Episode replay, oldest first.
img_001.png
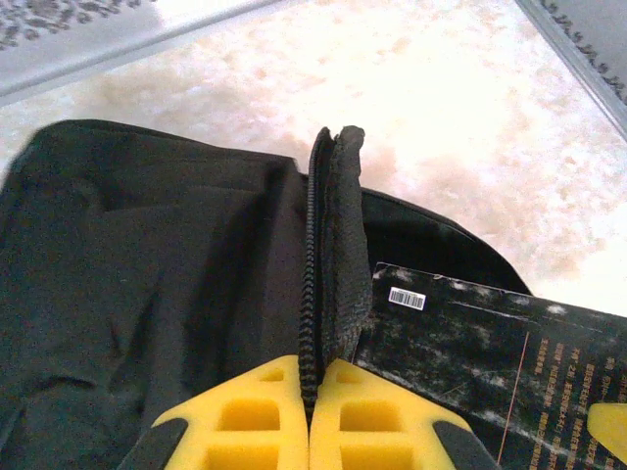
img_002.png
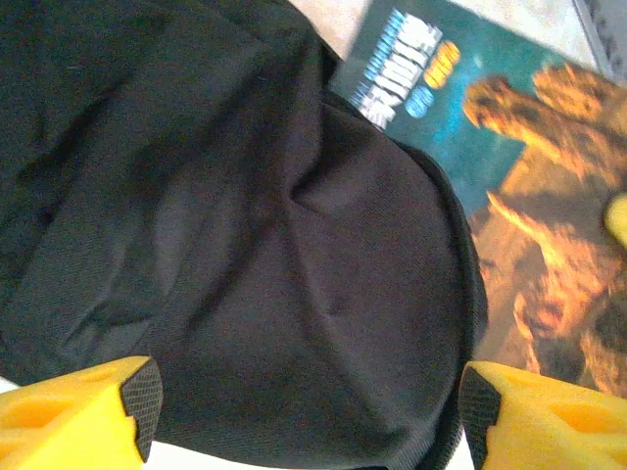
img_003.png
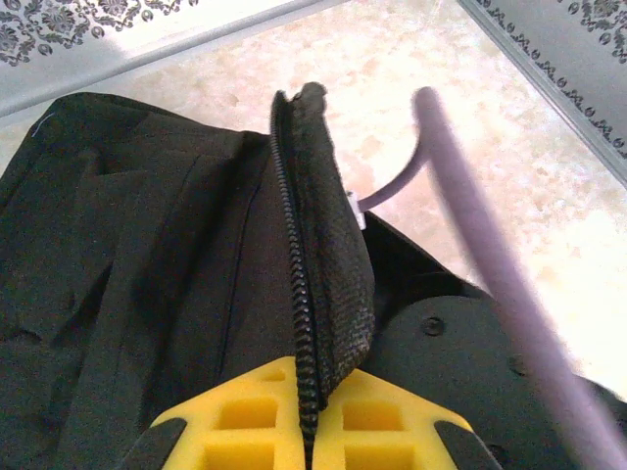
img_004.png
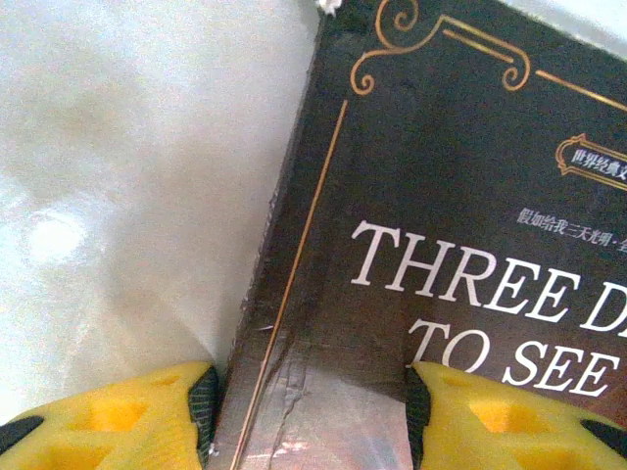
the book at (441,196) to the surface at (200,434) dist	70 mm
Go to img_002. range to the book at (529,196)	183 mm
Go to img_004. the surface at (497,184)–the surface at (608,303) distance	44 mm
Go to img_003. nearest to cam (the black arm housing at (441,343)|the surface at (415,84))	the black arm housing at (441,343)
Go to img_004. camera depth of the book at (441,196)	72 mm
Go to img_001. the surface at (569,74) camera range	495 mm
